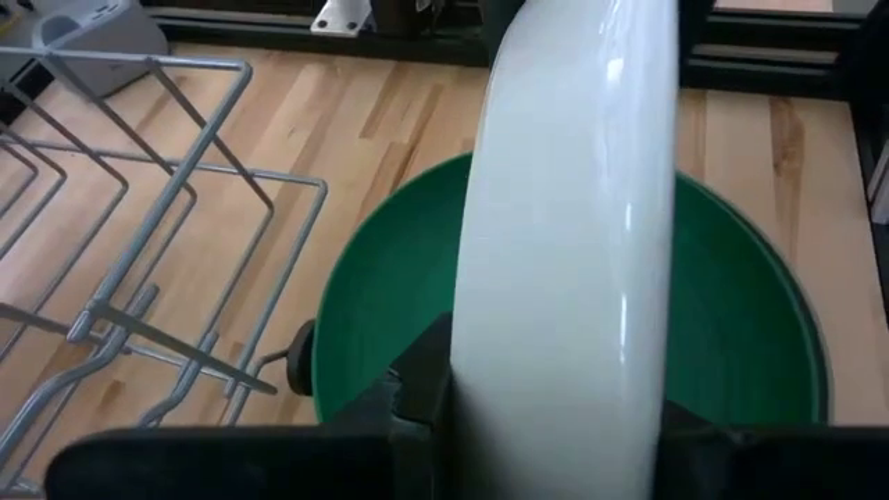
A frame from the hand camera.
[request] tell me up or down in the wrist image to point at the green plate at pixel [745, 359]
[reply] Down
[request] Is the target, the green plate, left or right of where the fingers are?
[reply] Right
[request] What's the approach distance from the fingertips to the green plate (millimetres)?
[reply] 104 mm
